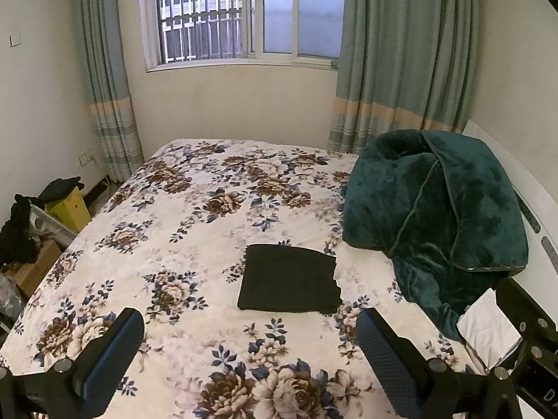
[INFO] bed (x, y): (203, 369)
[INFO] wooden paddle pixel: Not in this picture.
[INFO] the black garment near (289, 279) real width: 12.1 in.
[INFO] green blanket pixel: (434, 216)
